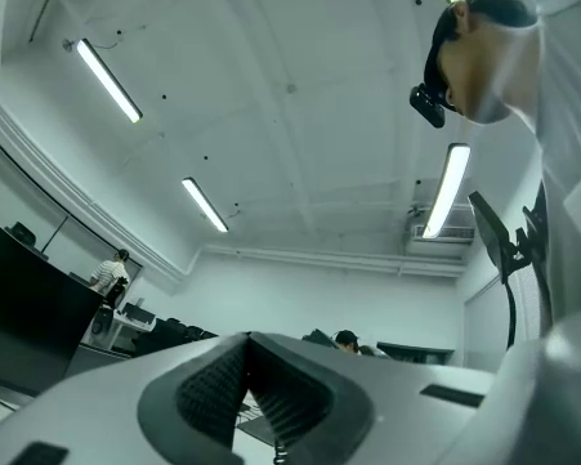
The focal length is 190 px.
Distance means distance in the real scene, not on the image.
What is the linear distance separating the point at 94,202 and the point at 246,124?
94.64 inches

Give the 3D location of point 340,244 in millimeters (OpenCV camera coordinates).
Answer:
(904, 205, 3547)

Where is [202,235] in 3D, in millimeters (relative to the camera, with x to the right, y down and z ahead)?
(-2058, 59, 4265)

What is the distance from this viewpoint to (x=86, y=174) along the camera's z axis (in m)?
1.87

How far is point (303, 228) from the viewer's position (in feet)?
12.07

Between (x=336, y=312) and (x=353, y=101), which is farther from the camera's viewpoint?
(x=336, y=312)

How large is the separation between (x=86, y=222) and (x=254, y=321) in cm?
328.7

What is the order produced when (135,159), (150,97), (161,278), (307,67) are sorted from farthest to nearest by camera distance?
(161,278) → (135,159) → (150,97) → (307,67)

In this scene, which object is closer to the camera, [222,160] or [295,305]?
[222,160]

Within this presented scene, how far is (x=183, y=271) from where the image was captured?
11.494 ft

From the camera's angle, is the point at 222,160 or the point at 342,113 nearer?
the point at 342,113

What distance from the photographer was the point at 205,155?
2.61 meters

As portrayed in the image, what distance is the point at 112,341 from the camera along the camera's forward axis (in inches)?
78.41

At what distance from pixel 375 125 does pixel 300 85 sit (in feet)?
2.92

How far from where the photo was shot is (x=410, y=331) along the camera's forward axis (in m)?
2.58

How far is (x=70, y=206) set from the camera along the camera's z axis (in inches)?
68.27

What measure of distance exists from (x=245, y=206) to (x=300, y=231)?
3.757ft

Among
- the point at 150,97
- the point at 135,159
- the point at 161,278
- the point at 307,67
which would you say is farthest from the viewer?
the point at 161,278

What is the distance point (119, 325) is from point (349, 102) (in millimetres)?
4408

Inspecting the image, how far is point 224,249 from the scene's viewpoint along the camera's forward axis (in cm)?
378.2

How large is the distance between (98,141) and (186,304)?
349.4 cm

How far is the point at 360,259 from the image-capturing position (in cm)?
303.7

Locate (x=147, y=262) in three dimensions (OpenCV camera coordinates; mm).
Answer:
(-2595, 557, 2915)
